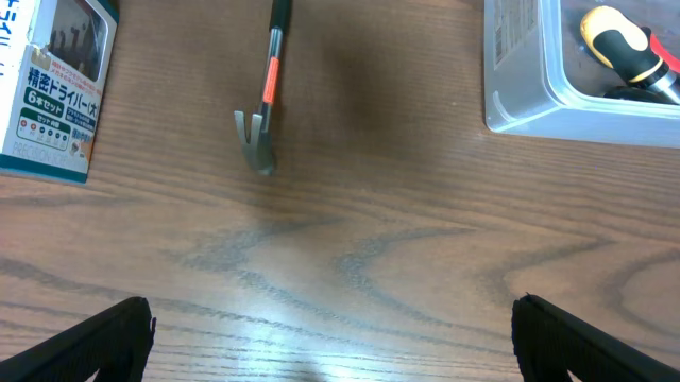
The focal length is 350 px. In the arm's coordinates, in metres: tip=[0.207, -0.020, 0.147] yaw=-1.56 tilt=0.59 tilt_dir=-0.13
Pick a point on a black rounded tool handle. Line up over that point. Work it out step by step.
Black rounded tool handle: pixel (617, 40)
Going straight down, the gripper lands at: (320, 264)
Gap right in the image ≈ 0.222 m
Gap up in the image ≈ 0.171 m
Image right, in the arm's axes = (cos(yaw), sin(yaw)) = (cos(-1.56), sin(-1.56)) = (0.011, -1.000)
Image up, in the arm's axes = (-sin(yaw), cos(yaw)) = (1.000, 0.011)
Move = gap right × image right + gap up × image up = 0.222 × (0.011, -1.000) + 0.171 × (1.000, 0.011) = (0.173, -0.220) m
Goal = tip + move = (0.207, -0.020) + (0.173, -0.220) = (0.380, -0.240) m
Length of the move = √(0.173² + (-0.220)²) = 0.280 m
Lined up to begin with (within 0.02 m)? 0.280 ≥ 0.02, so no
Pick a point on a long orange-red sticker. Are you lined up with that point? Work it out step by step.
Long orange-red sticker: pixel (272, 75)
Going straight down, the gripper lands at: (320, 264)
Gap right in the image ≈ -0.037 m
Gap up in the image ≈ 0.130 m
Image right, in the arm's axes = (cos(yaw), sin(yaw)) = (cos(-1.56), sin(-1.56)) = (0.011, -1.000)
Image up, in the arm's axes = (-sin(yaw), cos(yaw)) = (1.000, 0.011)
Move = gap right × image right + gap up × image up = -0.037 × (0.011, -1.000) + 0.130 × (1.000, 0.011) = (0.130, 0.038) m
Goal = tip + move = (0.207, -0.020) + (0.130, 0.038) = (0.337, 0.018) m
Length of the move = √(0.130² + 0.038²) = 0.135 m
Lined up (within 0.02 m)? 0.135 ≥ 0.02, so no
